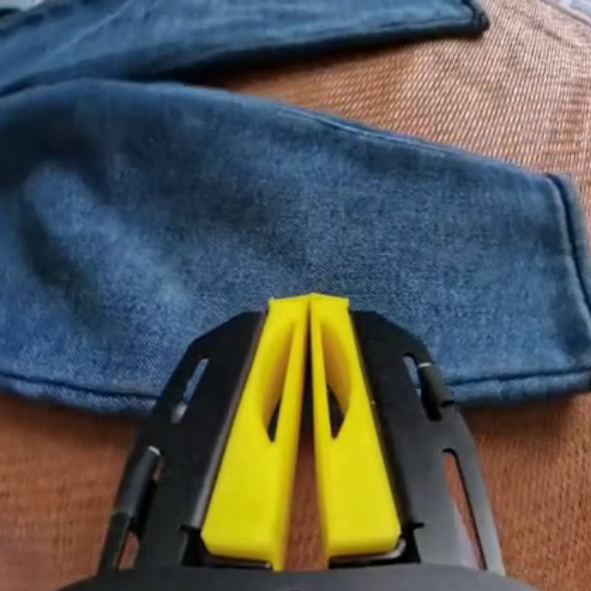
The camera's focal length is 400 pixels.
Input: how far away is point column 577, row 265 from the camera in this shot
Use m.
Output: Estimated at 0.274 meters.
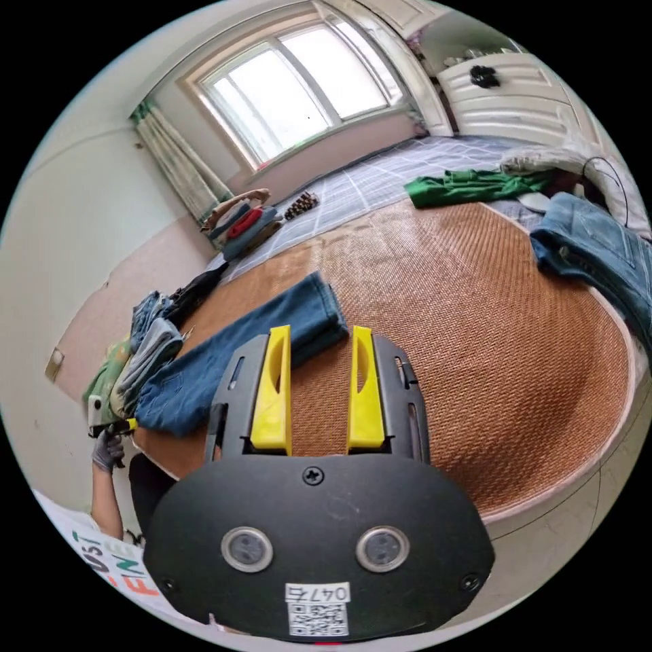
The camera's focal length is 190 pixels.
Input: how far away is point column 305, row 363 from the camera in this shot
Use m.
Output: Estimated at 0.369 meters.
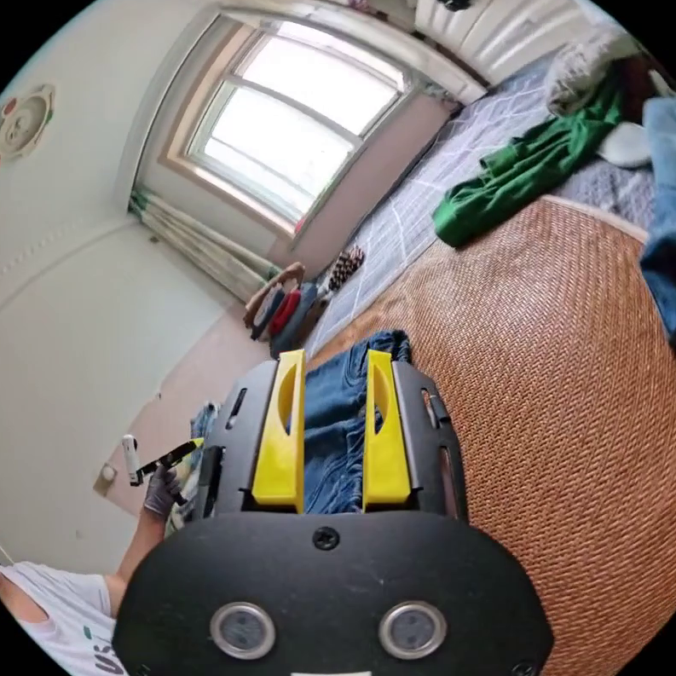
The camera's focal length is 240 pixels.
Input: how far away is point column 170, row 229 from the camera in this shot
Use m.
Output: Estimated at 2.760 meters.
